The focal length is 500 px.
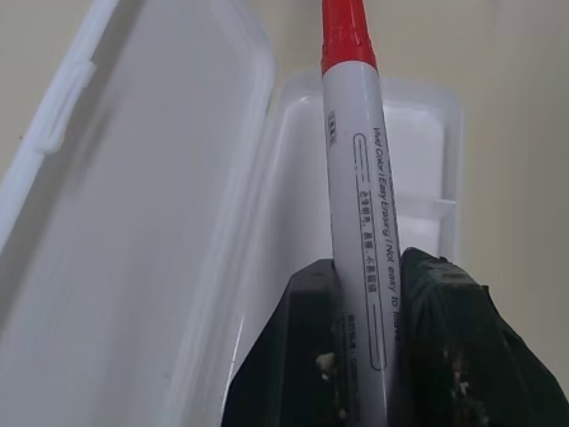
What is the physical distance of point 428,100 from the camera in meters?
0.23

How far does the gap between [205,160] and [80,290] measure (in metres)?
0.07

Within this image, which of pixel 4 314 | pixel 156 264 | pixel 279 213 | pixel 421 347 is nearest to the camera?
pixel 421 347

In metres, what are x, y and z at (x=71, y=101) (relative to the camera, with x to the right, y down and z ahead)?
(-0.052, -0.028, 0.129)

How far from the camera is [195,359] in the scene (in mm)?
181

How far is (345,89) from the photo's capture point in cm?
11.3

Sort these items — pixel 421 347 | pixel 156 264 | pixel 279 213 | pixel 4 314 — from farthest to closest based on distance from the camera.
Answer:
pixel 279 213, pixel 156 264, pixel 4 314, pixel 421 347

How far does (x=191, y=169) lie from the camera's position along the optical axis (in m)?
0.19

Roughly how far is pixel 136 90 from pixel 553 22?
0.715 feet

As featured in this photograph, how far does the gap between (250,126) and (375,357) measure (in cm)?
15.3

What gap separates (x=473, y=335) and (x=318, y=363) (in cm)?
2.1

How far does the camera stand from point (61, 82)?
131 mm

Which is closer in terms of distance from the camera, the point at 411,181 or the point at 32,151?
the point at 32,151

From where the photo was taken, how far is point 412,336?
0.259ft

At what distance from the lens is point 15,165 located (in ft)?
0.40

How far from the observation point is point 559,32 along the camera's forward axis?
0.820 feet

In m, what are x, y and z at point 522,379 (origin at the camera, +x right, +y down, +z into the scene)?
(0.030, 0.021, 0.060)

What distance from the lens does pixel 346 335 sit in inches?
3.30

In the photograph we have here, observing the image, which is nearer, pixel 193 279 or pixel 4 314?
pixel 4 314

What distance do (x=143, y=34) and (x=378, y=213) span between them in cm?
10.7

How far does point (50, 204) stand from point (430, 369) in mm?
104

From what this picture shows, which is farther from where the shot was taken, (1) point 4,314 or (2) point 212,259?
(2) point 212,259

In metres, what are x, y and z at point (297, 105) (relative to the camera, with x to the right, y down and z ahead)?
(0.006, -0.051, 0.238)
